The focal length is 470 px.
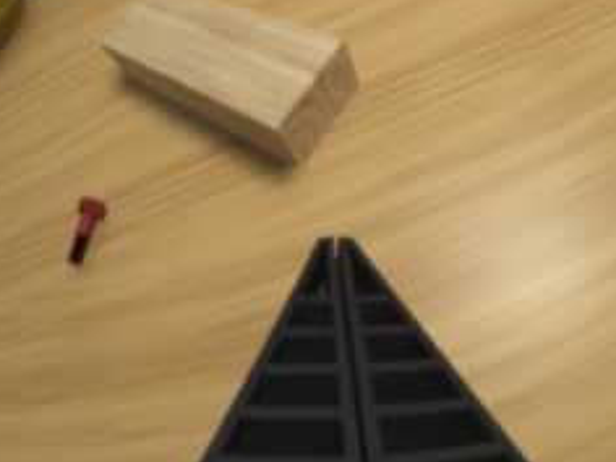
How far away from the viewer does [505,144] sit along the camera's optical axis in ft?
0.399

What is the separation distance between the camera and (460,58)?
0.443ft

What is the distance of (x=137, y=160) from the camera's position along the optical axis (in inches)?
6.28

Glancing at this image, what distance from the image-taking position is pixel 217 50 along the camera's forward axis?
135mm

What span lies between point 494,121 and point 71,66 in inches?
7.51

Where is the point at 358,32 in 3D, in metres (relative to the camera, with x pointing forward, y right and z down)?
(0.151, 0.018, -0.068)

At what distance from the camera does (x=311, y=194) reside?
0.134 m

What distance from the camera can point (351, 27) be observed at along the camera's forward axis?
0.500 ft

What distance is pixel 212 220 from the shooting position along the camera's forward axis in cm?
14.1

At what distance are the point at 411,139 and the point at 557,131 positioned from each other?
0.043m

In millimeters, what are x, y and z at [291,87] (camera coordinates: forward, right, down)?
(121, -5, -39)

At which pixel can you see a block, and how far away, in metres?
(236, 69), 0.130 metres

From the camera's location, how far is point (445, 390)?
0.076 m

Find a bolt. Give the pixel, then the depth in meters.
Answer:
(87, 228), 0.147 meters
